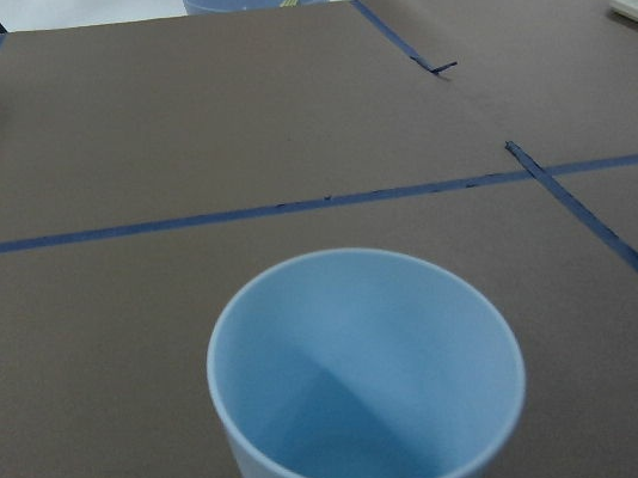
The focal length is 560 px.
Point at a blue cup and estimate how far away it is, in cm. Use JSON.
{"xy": [366, 390], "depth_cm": 18.8}
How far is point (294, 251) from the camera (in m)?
0.299
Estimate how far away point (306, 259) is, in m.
0.164
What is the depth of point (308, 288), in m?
0.169
